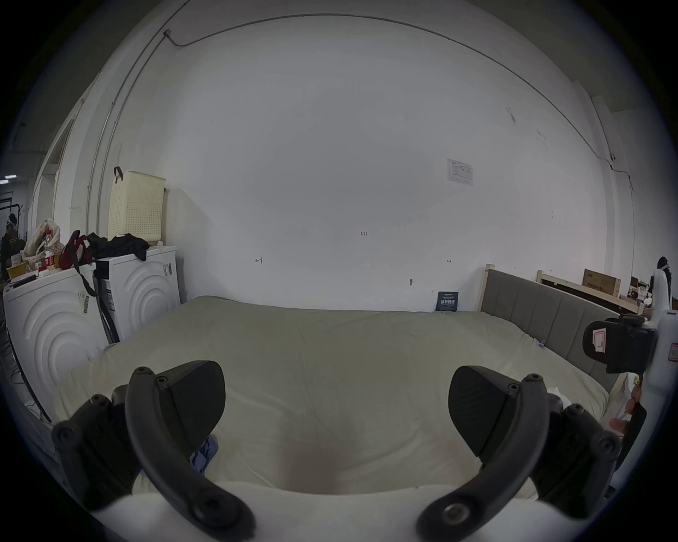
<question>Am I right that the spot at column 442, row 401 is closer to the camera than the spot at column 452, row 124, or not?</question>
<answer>Yes.</answer>
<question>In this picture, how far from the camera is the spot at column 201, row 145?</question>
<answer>1023 millimetres.</answer>
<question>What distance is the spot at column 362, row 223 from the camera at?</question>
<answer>1175 millimetres.</answer>
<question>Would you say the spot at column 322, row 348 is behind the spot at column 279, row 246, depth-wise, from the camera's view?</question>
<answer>No.</answer>
